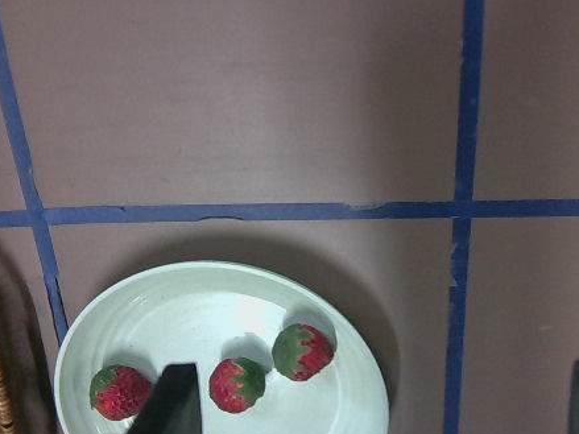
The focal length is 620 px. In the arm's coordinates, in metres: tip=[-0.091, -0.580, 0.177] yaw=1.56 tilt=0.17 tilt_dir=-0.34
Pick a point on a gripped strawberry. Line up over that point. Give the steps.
Gripped strawberry: pixel (119, 392)
Spot straight below the gripper: (385, 182)
Offset right in the image ≈ -0.152 m
Offset up in the image ≈ -0.117 m
Image right, in the arm's axes = (cos(yaw), sin(yaw)) = (cos(1.56), sin(1.56)) = (0.011, 1.000)
Image up, in the arm's axes = (-sin(yaw), cos(yaw)) = (-1.000, 0.011)
Move = offset right × image right + offset up × image up = -0.152 × (0.011, 1.000) + (-0.117) × (-1.000, 0.011) = (0.115, -0.153) m
New position = tip + move = (-0.091, -0.580) + (0.115, -0.153) = (0.024, -0.733) m
Length of the move = √(0.115² + (-0.153)²) = 0.191 m
Lined up already (within 0.02 m)? 0.191 ≥ 0.02, so no
